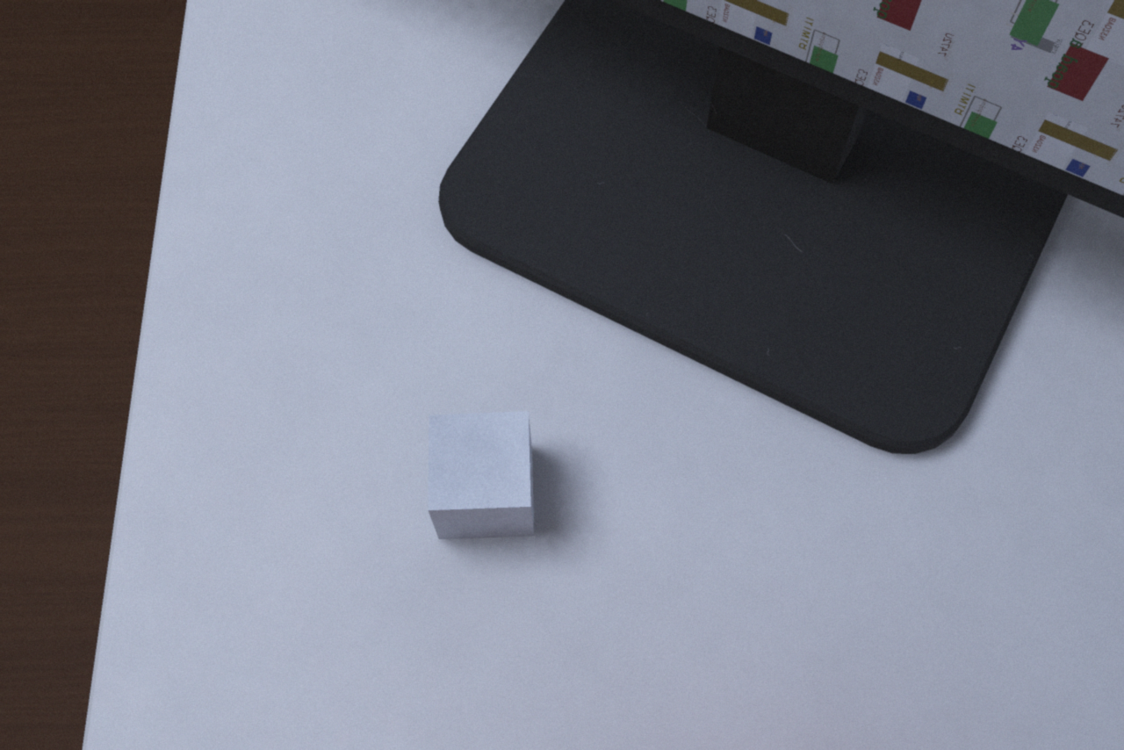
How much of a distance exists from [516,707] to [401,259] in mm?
178

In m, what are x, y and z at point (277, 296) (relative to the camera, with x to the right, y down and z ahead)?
(-0.110, -0.030, 0.474)

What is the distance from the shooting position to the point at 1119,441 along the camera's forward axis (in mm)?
446

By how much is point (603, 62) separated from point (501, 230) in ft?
0.293

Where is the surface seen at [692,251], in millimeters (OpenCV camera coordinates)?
(50, -47, 469)

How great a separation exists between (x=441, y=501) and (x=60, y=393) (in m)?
1.136

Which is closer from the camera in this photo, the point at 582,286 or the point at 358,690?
the point at 358,690

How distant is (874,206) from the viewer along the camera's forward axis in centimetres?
47.6

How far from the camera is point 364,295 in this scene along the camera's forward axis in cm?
47.4

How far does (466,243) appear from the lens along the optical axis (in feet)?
1.559

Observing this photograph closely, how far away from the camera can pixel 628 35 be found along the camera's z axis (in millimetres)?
511

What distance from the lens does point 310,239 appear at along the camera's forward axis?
1.590 ft

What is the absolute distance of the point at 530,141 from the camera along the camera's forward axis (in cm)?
49.0

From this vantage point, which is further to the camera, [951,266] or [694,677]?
[951,266]

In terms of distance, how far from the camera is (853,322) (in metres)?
0.455

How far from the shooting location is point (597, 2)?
1.700 ft

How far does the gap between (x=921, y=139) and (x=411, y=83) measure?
0.210 m

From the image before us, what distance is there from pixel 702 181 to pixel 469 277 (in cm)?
9.9

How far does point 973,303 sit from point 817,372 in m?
0.067

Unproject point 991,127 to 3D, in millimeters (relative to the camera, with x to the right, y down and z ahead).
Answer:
(139, -80, 395)
